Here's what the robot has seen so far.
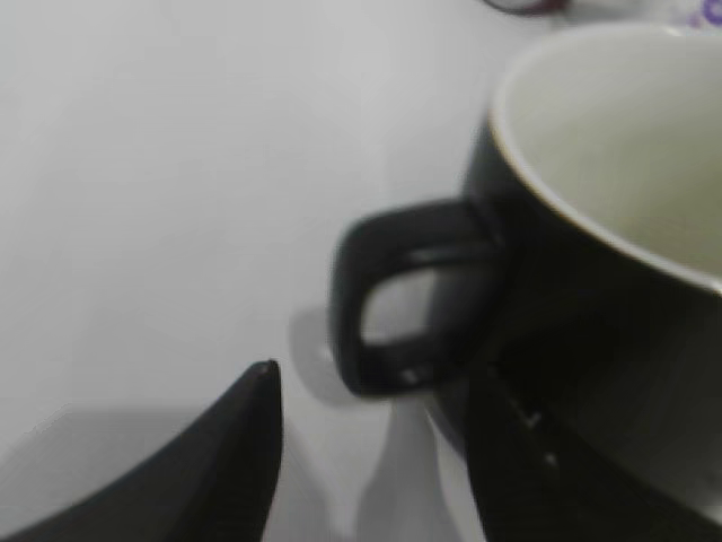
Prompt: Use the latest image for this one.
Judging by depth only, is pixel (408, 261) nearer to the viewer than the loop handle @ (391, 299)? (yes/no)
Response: Yes

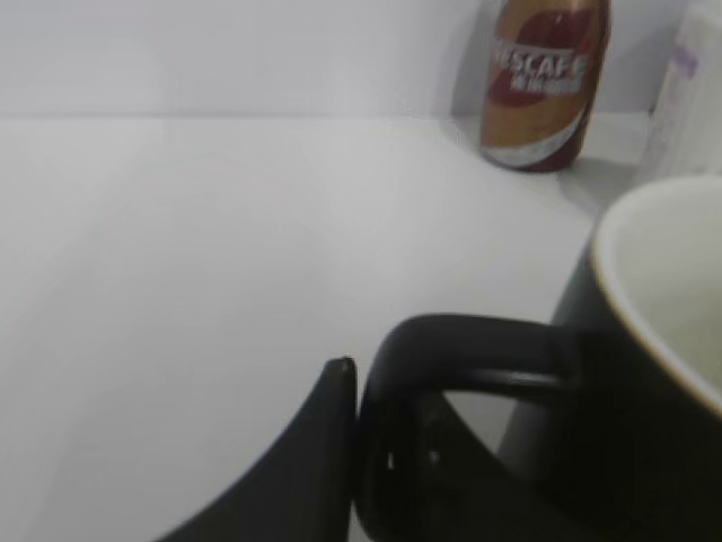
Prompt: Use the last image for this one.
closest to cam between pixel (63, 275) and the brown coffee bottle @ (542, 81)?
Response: Pixel (63, 275)

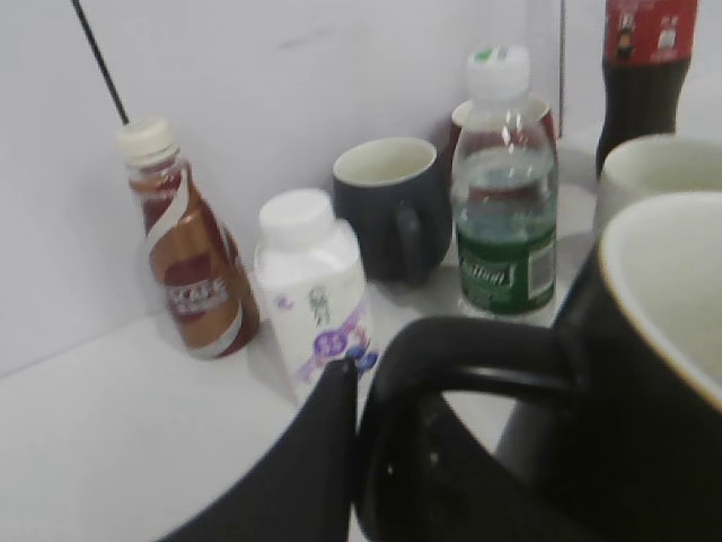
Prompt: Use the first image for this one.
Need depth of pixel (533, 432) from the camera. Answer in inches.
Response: 3.4 inches

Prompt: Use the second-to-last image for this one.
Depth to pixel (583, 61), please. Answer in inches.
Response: 10.4 inches

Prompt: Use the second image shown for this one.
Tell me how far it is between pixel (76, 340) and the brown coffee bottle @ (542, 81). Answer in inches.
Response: 9.0 inches

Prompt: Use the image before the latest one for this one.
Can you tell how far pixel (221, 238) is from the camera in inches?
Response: 9.5 inches

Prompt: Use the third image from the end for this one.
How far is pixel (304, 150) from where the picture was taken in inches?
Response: 8.8 inches

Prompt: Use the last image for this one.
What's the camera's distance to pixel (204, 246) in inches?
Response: 13.6 inches

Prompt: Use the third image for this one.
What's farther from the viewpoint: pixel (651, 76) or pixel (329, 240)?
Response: Pixel (651, 76)

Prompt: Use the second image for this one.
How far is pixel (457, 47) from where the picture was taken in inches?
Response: 13.5 inches

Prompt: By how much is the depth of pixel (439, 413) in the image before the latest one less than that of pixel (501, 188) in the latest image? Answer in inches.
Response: 7.9 inches

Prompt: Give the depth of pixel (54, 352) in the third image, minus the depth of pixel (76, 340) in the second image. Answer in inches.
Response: 9.0 inches

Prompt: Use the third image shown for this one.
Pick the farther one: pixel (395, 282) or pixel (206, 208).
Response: Pixel (395, 282)

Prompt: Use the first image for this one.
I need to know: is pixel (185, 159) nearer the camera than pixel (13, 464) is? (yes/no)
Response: No

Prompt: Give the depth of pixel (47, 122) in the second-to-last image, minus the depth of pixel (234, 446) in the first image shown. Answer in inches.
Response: 10.2 inches

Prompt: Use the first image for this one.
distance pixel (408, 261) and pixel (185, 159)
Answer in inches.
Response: 5.9 inches

